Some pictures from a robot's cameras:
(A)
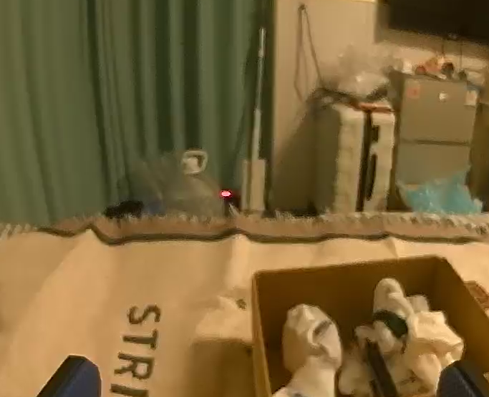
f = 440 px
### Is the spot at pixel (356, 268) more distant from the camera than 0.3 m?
Yes.

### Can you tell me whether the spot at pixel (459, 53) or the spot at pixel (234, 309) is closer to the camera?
spot at pixel (234, 309)

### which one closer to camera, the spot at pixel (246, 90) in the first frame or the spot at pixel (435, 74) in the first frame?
spot at pixel (435, 74) in the first frame

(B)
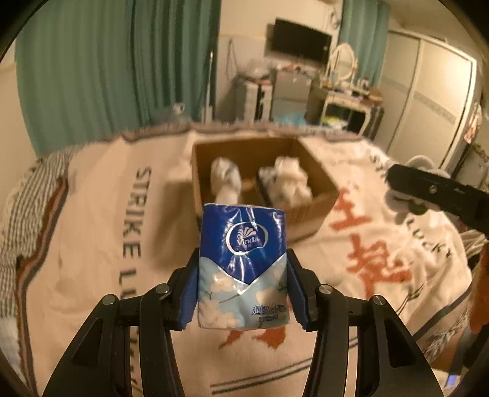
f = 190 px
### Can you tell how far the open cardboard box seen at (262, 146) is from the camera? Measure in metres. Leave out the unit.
0.38

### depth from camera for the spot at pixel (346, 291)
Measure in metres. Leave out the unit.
0.25

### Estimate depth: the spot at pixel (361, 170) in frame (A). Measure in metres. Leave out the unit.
1.92

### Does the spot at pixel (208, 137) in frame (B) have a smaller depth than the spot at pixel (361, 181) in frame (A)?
Yes.

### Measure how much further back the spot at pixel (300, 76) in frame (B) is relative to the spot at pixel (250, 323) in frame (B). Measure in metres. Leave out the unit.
1.39

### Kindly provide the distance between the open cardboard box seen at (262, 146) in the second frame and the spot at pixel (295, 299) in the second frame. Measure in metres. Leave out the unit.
0.34

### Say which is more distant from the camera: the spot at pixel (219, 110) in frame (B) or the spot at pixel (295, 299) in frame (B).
spot at pixel (219, 110) in frame (B)

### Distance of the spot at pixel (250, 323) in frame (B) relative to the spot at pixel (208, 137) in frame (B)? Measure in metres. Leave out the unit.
0.52

